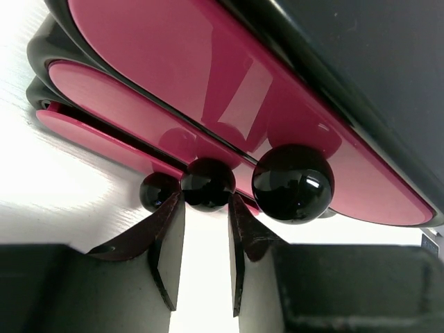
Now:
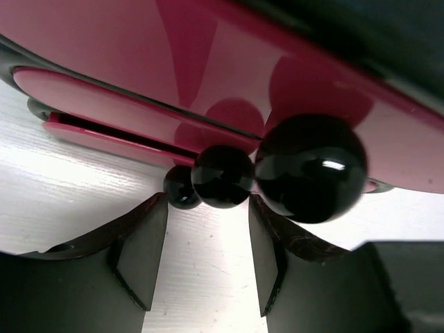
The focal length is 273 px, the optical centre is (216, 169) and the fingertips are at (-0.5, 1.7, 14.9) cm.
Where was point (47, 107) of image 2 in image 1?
[57, 97]
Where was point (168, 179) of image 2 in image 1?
[145, 183]
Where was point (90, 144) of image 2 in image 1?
[73, 138]
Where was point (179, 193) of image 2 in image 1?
[157, 198]
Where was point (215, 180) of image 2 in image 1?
[203, 188]
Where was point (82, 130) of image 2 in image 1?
[79, 123]
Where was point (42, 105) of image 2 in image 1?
[51, 95]
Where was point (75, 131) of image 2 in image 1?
[72, 123]
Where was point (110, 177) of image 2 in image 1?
[86, 175]
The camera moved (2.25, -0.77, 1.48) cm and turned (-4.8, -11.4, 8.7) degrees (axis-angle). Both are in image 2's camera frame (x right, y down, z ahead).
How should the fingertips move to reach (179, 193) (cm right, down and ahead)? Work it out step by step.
In image 1: (157, 198)
Lens distortion: small
Corrected for the turn = (157, 198) rotated by (4.8, 11.4, -8.7) degrees = (215, 179)
Disparity in x = 215 − 179 = 36 px
Pixels from centre = 215 − 216 = -1 px
Depth = (focal length × move right − pixels from centre × move ahead) ÷ disparity = (273 × 2.25 − (-1) × 1.48) ÷ 36 = (614.25 − (-1.48)) ÷ 36 = 615.73 ÷ 36 = 17.1 cm
Right of the camera = (x − centre x) × depth ÷ focal length = (179 − 216) × 17.1 ÷ 273 = -2.3 cm
Down from the camera = (y − centre y) × depth ÷ focal length = (193 − 169) × 17.1 ÷ 273 = 1.5 cm
From the fingertips = (right, down, depth) − fingertips = (-2.3, 1.5, 17.1) − (-0.5, 1.7, 14.9) = (-1.8, -0.2, 2.2) cm
Between the fingers? maybe
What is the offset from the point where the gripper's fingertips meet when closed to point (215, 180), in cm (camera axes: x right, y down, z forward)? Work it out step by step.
In image 1: (203, 188)
Lens distortion: small
Corrected for the turn = (203, 188) rotated by (4.8, 11.4, -8.7) degrees = (259, 163)
Disparity in x = 259 − 215 = 44 px
Pixels from centre = 259 − 216 = 43 px
Depth = (focal length × move right − pixels from centre × move ahead) ÷ disparity = (273 × 2.25 − 43 × 1.48) ÷ 44 = (614.25 − 63.64) ÷ 44 = 550.61 ÷ 44 = 12.5 cm
Right of the camera = (x − centre x) × depth ÷ focal length = (215 − 216) × 12.5 ÷ 273 = 0.0 cm
Down from the camera = (y − centre y) × depth ÷ focal length = (180 − 169) × 12.5 ÷ 273 = 0.5 cm
From the fingertips = (right, down, depth) − fingertips = (0.0, 0.5, 12.5) − (-0.5, 1.7, 14.9) = (0.5, -1.2, -2.4) cm
Between the fingers? no
